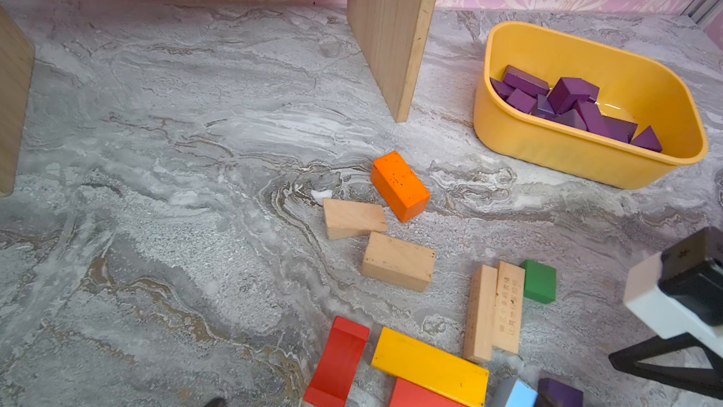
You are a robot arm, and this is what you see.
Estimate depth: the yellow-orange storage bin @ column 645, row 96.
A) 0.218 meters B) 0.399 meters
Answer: B
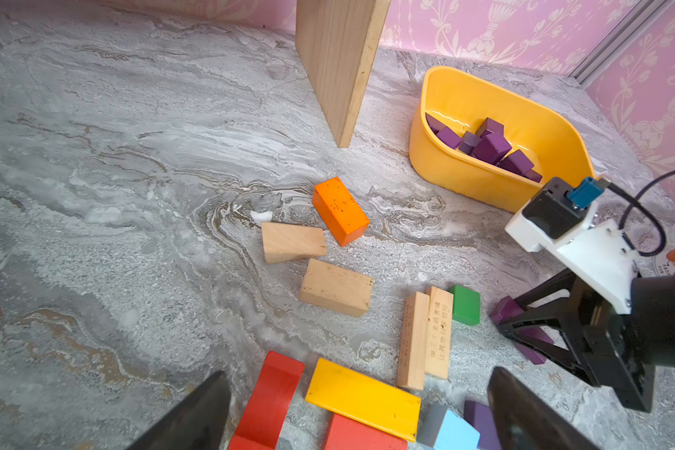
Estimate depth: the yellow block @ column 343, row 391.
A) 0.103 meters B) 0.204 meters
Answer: B
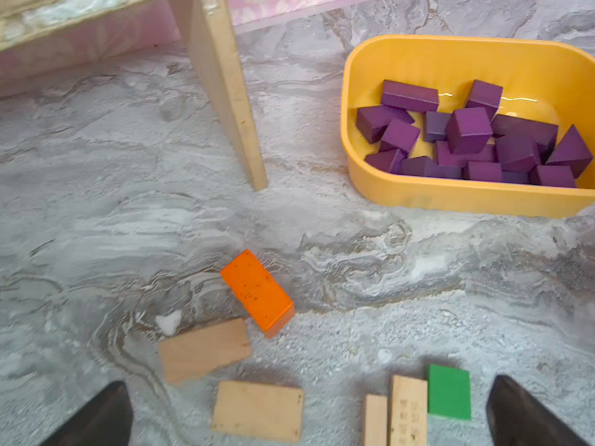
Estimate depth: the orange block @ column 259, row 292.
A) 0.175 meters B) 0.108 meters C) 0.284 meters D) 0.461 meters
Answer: C
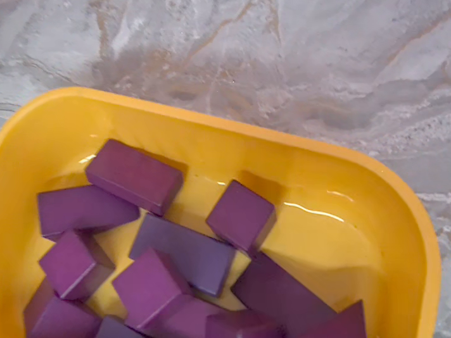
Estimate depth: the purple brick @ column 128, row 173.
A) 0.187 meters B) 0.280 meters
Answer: B
